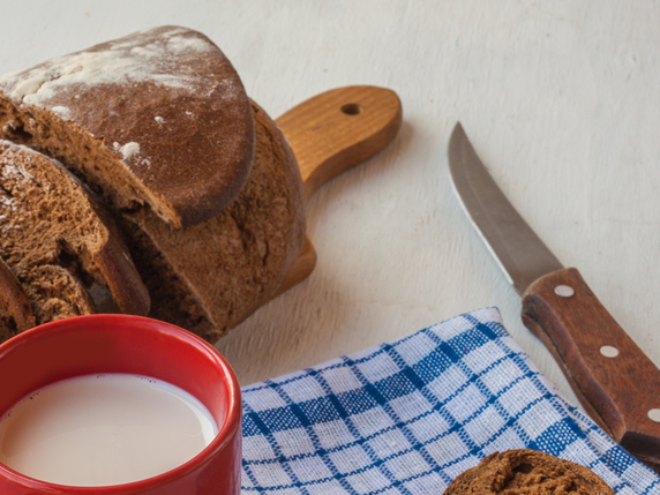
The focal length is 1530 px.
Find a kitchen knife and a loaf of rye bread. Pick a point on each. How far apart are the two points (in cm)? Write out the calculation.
Kitchen knife: pixel (579, 328), depth ≈ 59.8 cm
Loaf of rye bread: pixel (171, 97), depth ≈ 59.6 cm
Gap in the image plane ≈ 18.3 cm
Depth gap = 59.8 − 59.6 = 0.2 cm
Distance = √(gap in the image plane² + depth gap²) = √(18.3² + 0.2²) = 18.3 cm
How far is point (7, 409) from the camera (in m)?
0.459
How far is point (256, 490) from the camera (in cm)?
54.5
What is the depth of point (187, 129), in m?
0.586
